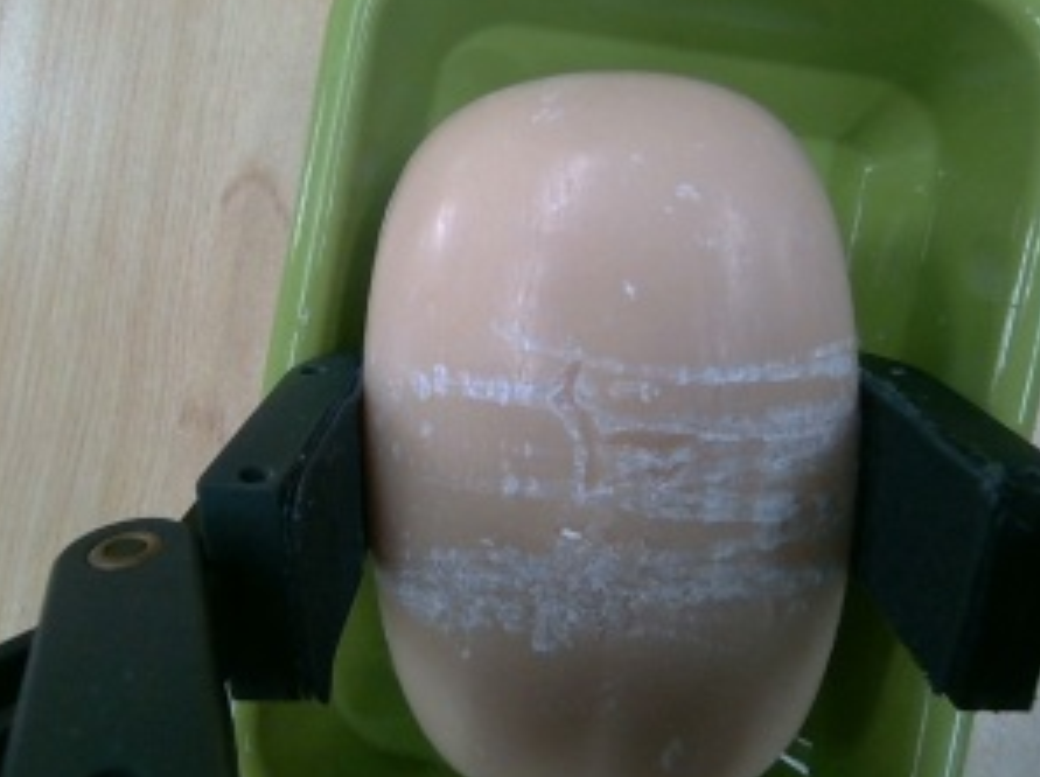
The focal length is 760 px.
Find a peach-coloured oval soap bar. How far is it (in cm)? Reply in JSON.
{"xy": [611, 341], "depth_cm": 6.9}
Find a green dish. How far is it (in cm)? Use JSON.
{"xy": [926, 71], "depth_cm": 9.7}
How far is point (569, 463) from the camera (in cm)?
7.0
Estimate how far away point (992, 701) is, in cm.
7.0
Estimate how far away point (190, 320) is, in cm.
13.1
